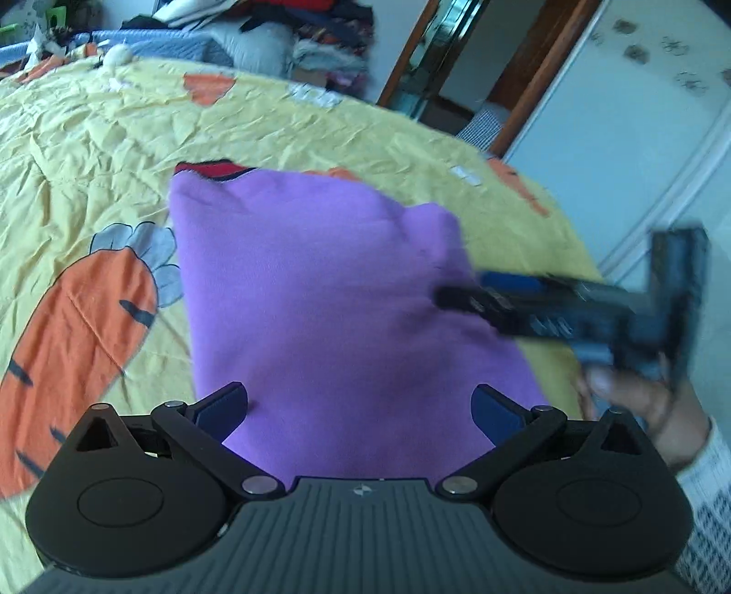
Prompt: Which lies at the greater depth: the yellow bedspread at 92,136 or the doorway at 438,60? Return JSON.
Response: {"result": "doorway"}

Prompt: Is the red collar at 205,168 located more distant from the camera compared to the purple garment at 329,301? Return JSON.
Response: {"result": true}

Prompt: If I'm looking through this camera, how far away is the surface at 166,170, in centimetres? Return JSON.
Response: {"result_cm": 24.4}

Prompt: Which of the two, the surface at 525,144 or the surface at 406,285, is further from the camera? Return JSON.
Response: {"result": "surface at 525,144"}

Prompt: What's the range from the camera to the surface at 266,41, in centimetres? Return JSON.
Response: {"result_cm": 125.2}

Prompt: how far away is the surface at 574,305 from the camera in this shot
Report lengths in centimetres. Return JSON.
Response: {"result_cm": 16.1}

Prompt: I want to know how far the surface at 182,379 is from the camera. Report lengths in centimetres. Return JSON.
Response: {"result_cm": 16.6}

